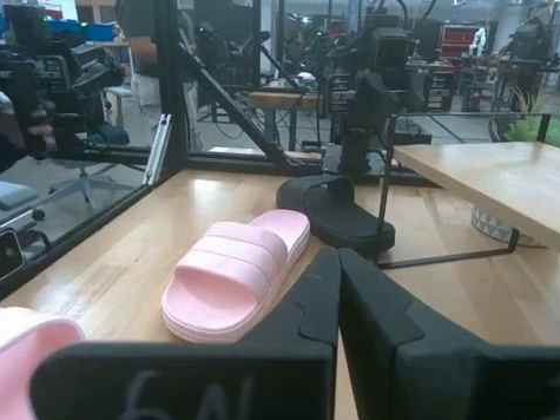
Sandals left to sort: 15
Operator: In this wrist-cam shot, is the pink slide at (x=236, y=271) on the left or the right side of the fingers?
Robot: left
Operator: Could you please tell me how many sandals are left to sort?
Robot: There are 15 sandals left to sort.
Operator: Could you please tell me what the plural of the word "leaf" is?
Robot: The plural of "leaf" is "leaves".
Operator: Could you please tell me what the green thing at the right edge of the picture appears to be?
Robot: It appears to be a leafy plant in a patterned pot.
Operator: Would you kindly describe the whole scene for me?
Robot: Pink and black slide sandals rest on a light wooden surface, beside a small raised shelf with a dark metal frame and a potted plant. A dark gripper reaches in from the bottom of the view. Behind the table is a busy workshop or lab with equipment, chairs and other workstations.
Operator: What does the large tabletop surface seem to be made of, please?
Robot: Light-coloured wood.
